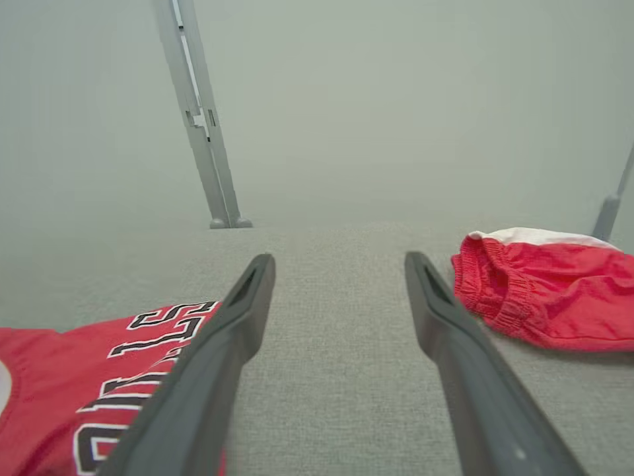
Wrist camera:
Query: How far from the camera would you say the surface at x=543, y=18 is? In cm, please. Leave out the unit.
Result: 60.5
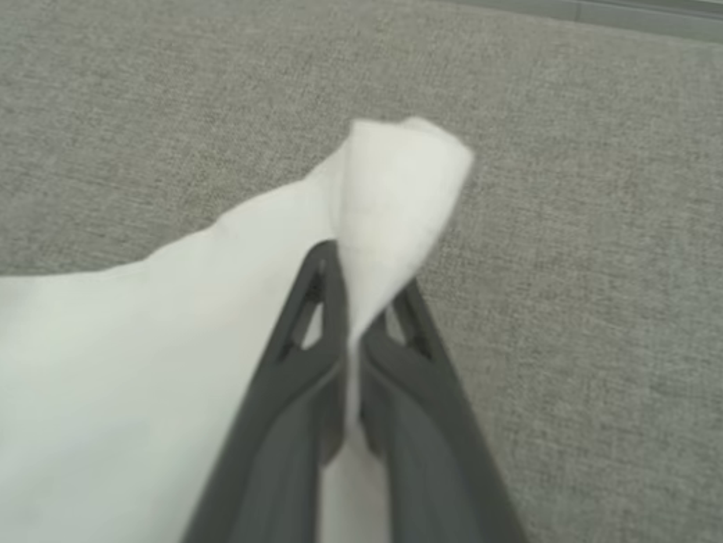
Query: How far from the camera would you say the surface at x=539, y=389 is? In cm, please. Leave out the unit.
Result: 16.0
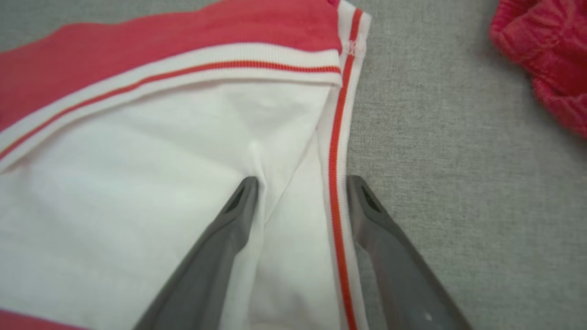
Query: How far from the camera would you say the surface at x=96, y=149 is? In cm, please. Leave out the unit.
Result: 9.7
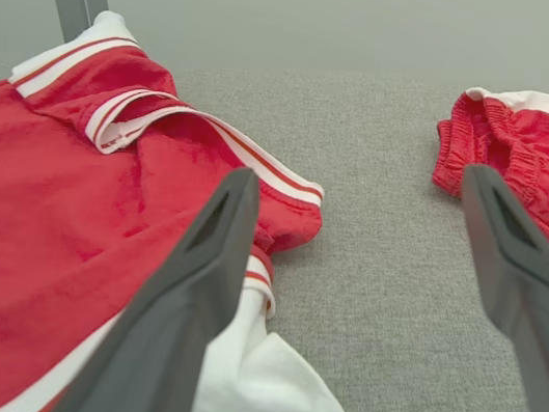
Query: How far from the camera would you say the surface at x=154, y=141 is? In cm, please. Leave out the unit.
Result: 31.2
